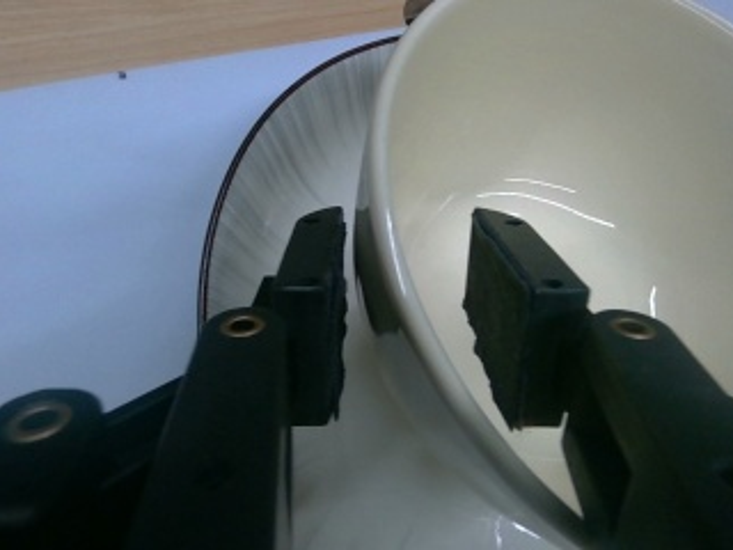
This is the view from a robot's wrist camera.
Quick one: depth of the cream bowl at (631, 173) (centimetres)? 13.7 centimetres
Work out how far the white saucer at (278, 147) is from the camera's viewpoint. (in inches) 4.8 inches
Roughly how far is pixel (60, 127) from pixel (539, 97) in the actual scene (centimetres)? 13.1 centimetres
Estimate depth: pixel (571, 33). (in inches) 4.4 inches
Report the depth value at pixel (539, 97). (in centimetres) 12.5 centimetres
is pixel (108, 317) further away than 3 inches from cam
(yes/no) yes
